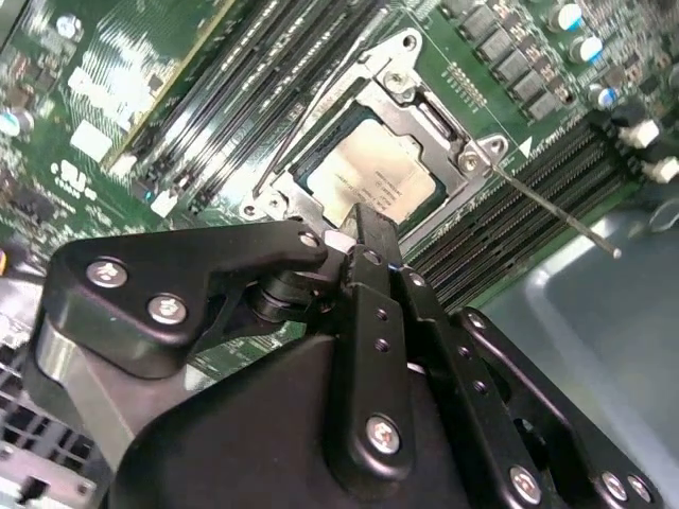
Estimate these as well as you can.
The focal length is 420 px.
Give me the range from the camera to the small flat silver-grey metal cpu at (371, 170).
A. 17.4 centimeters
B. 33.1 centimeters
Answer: A
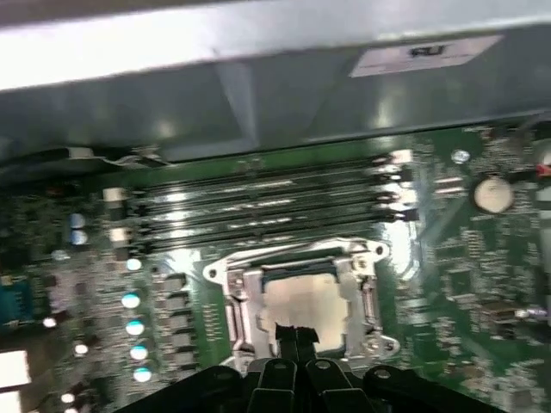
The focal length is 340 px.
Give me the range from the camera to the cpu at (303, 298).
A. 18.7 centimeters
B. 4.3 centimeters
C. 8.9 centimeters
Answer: A
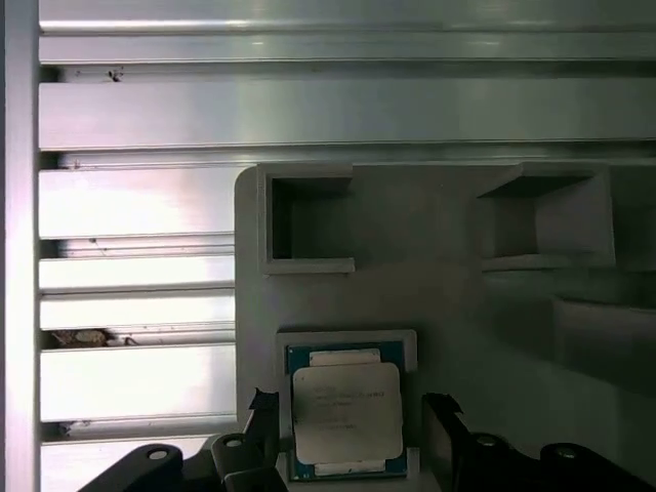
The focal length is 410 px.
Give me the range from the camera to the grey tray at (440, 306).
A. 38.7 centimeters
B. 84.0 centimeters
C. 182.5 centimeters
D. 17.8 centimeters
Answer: D
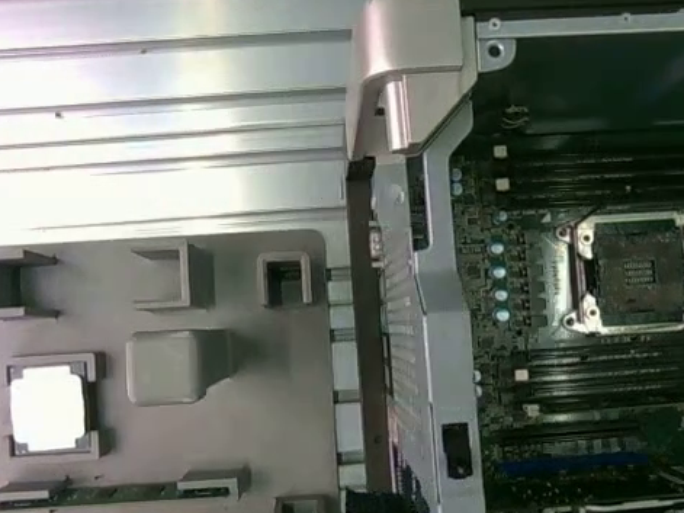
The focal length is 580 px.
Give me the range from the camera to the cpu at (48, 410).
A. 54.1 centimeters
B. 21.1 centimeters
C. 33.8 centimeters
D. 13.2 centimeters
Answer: C
